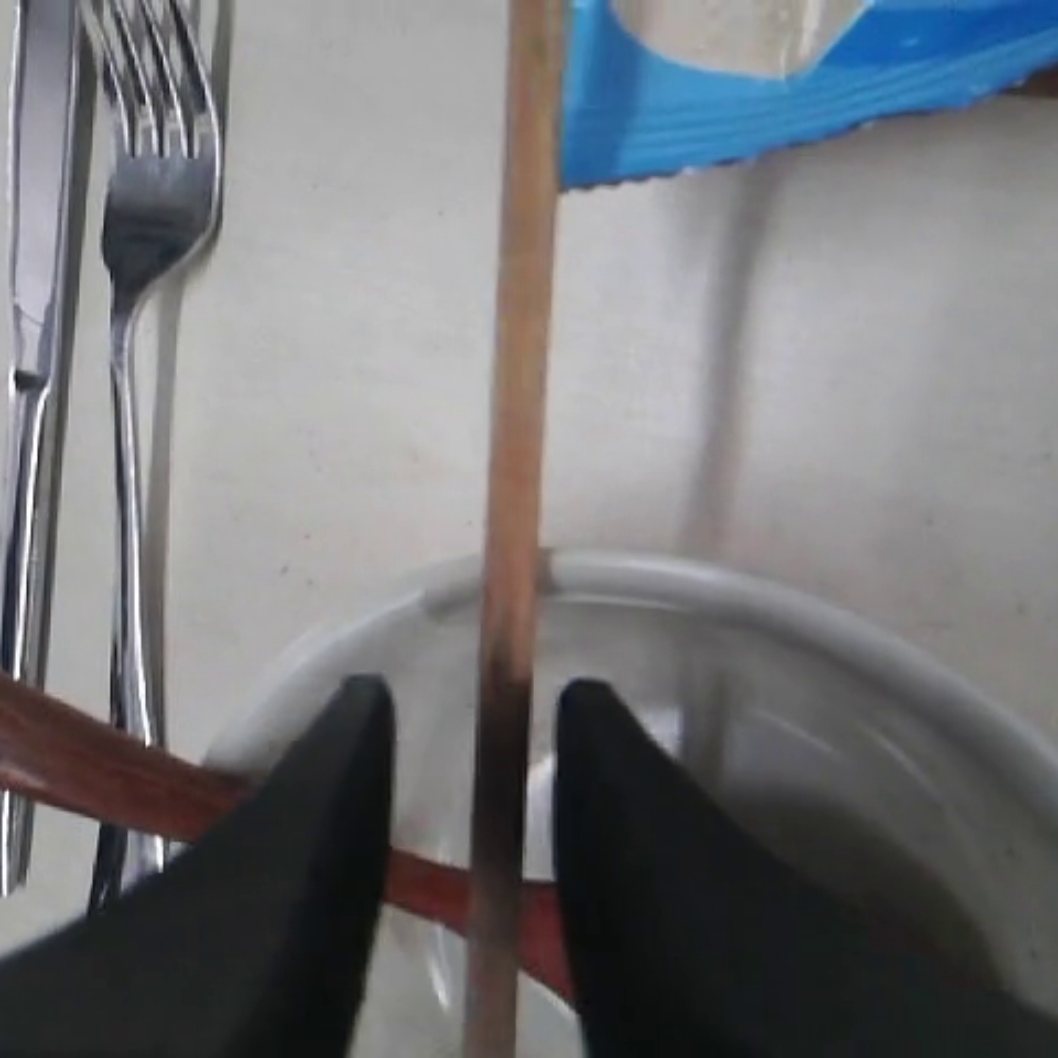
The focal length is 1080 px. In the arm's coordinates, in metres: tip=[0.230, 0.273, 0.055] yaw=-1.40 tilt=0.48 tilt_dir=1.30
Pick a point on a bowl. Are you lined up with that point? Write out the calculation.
Bowl: at (858, 759)
Going straight down, the gripper lands at: (597, 654)
Offset right in the picture ≈ 0.038 m
Offset up in the picture ≈ -0.010 m
Picture right, in the arm's axes = (cos(yaw), sin(yaw)) = (cos(-1.40), sin(-1.40)) = (0.170, -0.985)
Picture up, in the arm's axes = (-sin(yaw), cos(yaw)) = (0.985, 0.170)
Move = offset right × picture right + offset up × picture up = 0.038 × (0.170, -0.985) + (-0.010) × (0.985, 0.170) = (-0.003, -0.039) m
Goal = tip + move = (0.230, 0.273) + (-0.003, -0.039) = (0.227, 0.234) m
Length of the move = √((-0.003)² + (-0.039)²) = 0.039 m
Lined up (within 0.02 m)? 0.039 ≥ 0.02, so no
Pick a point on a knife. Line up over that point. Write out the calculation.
Knife: at (51, 93)
Going straight down, the gripper lands at: (597, 654)
Offset right in the picture ≈ -0.118 m
Offset up in the picture ≈ 0.092 m
Picture right, in the arm's axes = (cos(yaw), sin(yaw)) = (cos(-1.40), sin(-1.40)) = (0.170, -0.985)
Picture up, in the arm's axes = (-sin(yaw), cos(yaw)) = (0.985, 0.170)
Move = offset right × picture right + offset up × picture up = -0.118 × (0.170, -0.985) + 0.092 × (0.985, 0.170) = (0.071, 0.132) m
Goal = tip + move = (0.230, 0.273) + (0.071, 0.132) = (0.301, 0.405) m
Length of the move = √(0.071² + 0.132²) = 0.150 m
Lined up before moving (within 0.02 m)? 0.150 ≥ 0.02, so no
